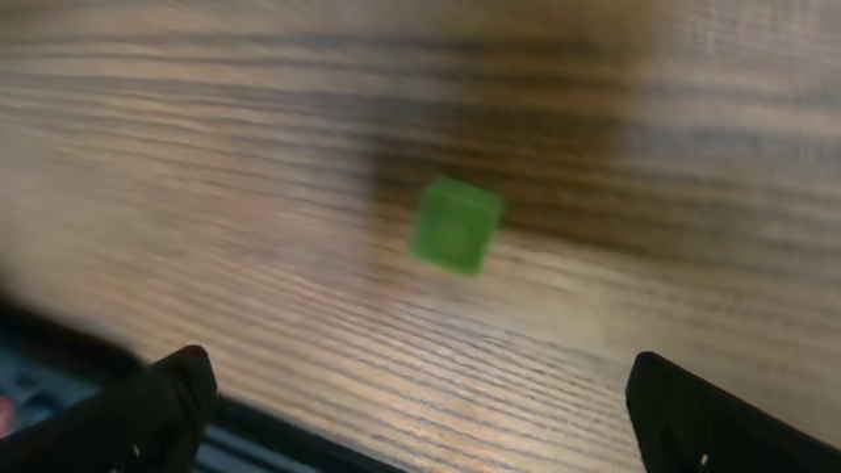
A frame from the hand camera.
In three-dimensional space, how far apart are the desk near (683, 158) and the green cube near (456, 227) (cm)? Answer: Approx. 8.1 centimeters
